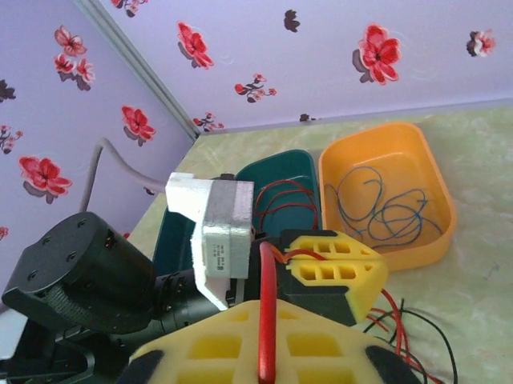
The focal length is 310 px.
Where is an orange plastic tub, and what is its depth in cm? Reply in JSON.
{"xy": [394, 206], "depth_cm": 48.1}
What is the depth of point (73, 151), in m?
0.75
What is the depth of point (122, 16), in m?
0.76
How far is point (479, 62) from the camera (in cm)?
50.8
